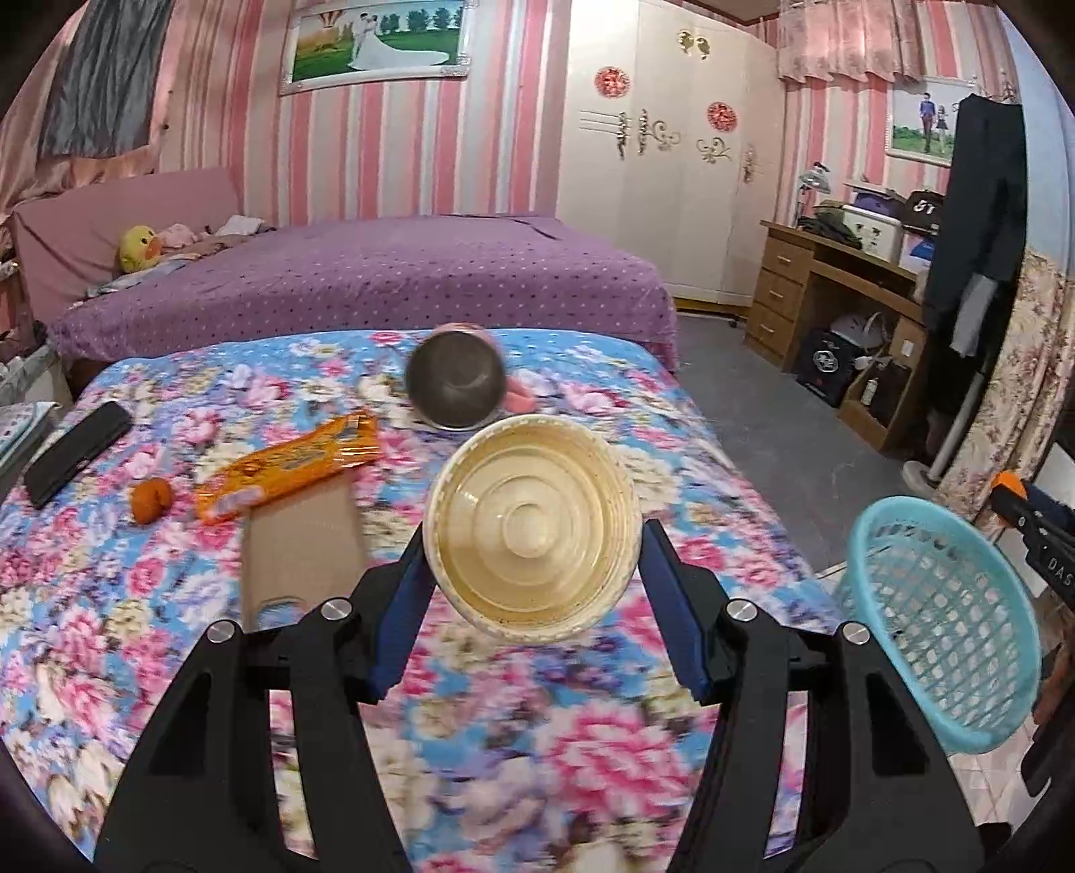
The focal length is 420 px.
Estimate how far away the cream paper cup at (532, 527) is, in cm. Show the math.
True size ~ 5.6 cm
Opposite edges: (466, 441), (601, 616)
Size in pixels = sqrt((601 - 466)**2 + (616 - 441)**2) = 221 px
Distance from the camera = focal length * true size / size in pixels = 420 * 5.6 / 221 = 10.6 cm
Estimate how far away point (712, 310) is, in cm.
257.6
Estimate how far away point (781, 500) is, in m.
1.023
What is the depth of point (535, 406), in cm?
33.5
